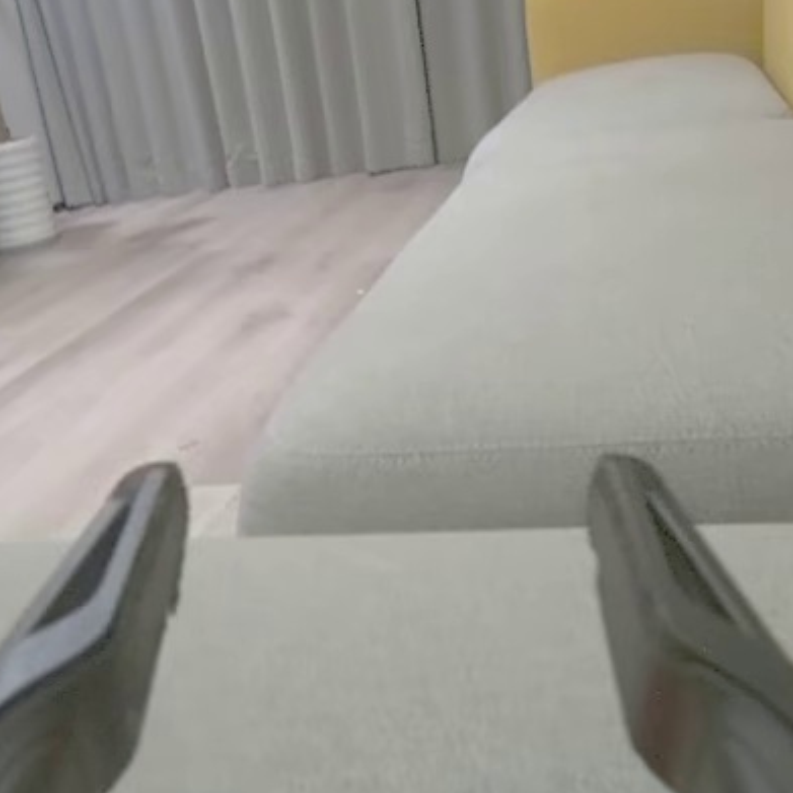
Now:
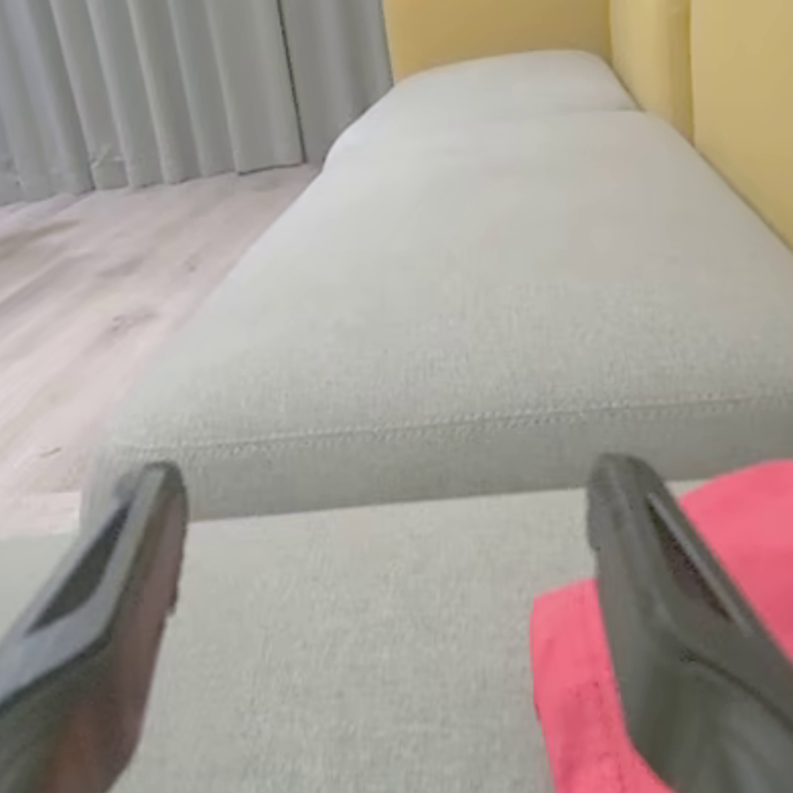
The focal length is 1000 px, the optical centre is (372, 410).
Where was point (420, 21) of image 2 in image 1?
[563, 22]
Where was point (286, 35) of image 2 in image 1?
[423, 36]
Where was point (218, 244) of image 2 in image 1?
[349, 244]
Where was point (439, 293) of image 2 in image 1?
[605, 307]
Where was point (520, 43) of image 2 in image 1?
[665, 46]
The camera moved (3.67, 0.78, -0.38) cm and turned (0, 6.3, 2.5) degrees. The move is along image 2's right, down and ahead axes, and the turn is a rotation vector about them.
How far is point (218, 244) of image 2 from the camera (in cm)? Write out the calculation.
Match in image 1: (349, 244)
Lens distortion: small
Without the rotation = (349, 244) rotated by (0, -6.3, -2.5) degrees = (231, 246)
Shift in x = 231 - 218 = 13 px
Pixels from centre = 231 - 372 = -141 px
Depth = (focal length * move right - pixels from centre * move ahead) / shift = (1000 * 3.67 - (-141) * (-0.38)) / 13 = (3670 - 53.58) / 13 = 3616.42 / 13 = 278.2 cm
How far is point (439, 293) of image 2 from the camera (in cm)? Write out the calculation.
Match in image 1: (605, 307)
Lens distortion: small
Without the rotation = (605, 307) rotated by (0, -6.3, -2.5) degrees = (487, 301)
Shift in x = 487 - 439 = 48 px
Pixels from centre = 487 - 372 = 115 px
Depth = (focal length * move right - pixels from centre * move ahead) / shift = (1000 * 3.67 - 115 * (-0.38)) / 48 = (3670 - (-43.7)) / 48 = 3713.7 / 48 = 77.4 cm
